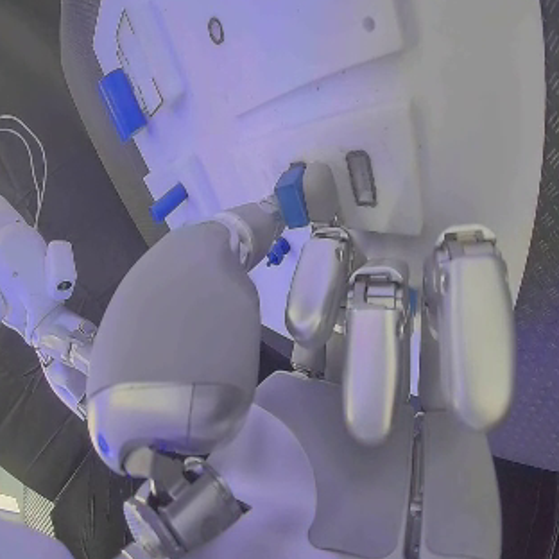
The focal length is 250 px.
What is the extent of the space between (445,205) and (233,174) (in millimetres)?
142

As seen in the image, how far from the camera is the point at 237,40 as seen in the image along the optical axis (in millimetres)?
94

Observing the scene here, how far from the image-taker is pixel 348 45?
0.07 metres

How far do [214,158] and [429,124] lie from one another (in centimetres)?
15.3

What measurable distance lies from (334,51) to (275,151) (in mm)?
60

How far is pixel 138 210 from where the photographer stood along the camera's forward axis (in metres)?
0.49

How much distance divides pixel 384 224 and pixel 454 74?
0.06 metres

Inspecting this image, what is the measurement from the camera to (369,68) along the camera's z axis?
75mm

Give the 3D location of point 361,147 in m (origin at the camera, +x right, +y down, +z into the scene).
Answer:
(0.035, -0.044, 0.093)

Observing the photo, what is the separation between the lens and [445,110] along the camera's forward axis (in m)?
0.07

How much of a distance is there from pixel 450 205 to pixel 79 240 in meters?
1.20

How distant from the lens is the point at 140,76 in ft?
0.47

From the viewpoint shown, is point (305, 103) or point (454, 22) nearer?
point (454, 22)

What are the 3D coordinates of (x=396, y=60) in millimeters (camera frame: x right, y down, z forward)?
(43, -63, 67)

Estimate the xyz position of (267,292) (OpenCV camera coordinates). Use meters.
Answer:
(-0.013, 0.012, 0.272)

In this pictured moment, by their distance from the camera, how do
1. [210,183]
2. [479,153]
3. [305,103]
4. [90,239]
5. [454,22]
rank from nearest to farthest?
1. [454,22]
2. [479,153]
3. [305,103]
4. [210,183]
5. [90,239]

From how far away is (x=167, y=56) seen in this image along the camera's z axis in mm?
131

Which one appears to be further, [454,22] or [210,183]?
[210,183]

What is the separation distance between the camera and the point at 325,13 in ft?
0.21

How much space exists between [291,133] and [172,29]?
106mm

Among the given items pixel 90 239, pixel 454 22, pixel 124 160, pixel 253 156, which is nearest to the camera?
pixel 454 22

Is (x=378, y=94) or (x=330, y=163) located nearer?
(x=378, y=94)

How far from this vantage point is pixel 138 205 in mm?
466
